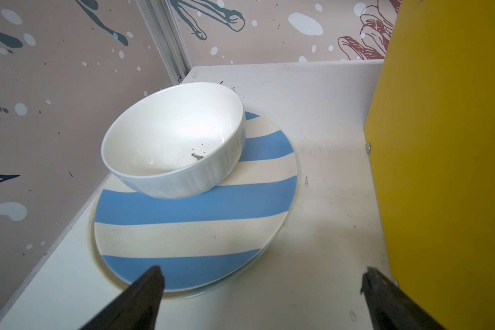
- Does the hand's line of travel pass the striped plate at (200, 235) at a distance of 40 mm or less?
(a) Yes
(b) No
- (b) No
- fingertips to the striped plate at (200, 235), forward component along the tool axis only?
(a) 112 mm
(b) 288 mm
(c) 69 mm
(d) 179 mm
- (c) 69 mm
